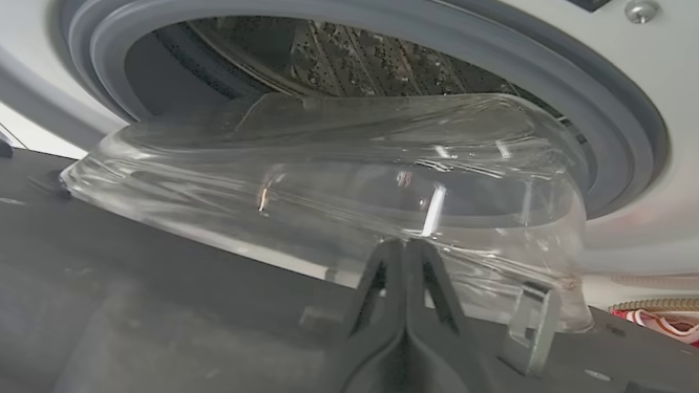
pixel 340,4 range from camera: 6.4 in
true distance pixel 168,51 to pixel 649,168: 11.2 in
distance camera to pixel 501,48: 6.6 in
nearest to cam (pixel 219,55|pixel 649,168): pixel 649,168
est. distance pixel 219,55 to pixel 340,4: 9.5 in
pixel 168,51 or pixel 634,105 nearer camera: pixel 634,105
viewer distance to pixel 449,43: 6.7 in
